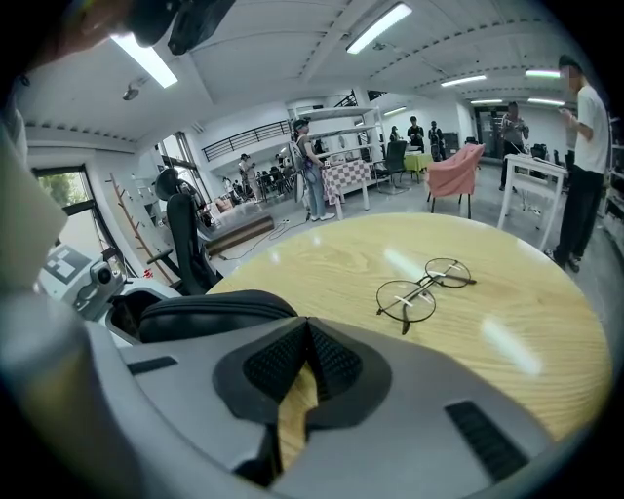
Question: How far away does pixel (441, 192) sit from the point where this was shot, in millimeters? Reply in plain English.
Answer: Pixel (441, 192) sits 1361 millimeters from the camera.

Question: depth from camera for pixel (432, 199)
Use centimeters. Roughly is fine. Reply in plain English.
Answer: The range from the camera to pixel (432, 199) is 194 centimeters.

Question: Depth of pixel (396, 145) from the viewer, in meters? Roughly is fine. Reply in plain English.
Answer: The depth of pixel (396, 145) is 2.12 meters.

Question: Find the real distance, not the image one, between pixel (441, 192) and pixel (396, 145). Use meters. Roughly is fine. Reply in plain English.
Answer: A straight line from pixel (441, 192) to pixel (396, 145) would be 1.38 meters long.

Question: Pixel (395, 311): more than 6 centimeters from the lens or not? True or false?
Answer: true

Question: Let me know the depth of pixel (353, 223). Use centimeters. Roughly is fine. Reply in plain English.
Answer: The distance between the lens and pixel (353, 223) is 31 centimeters.

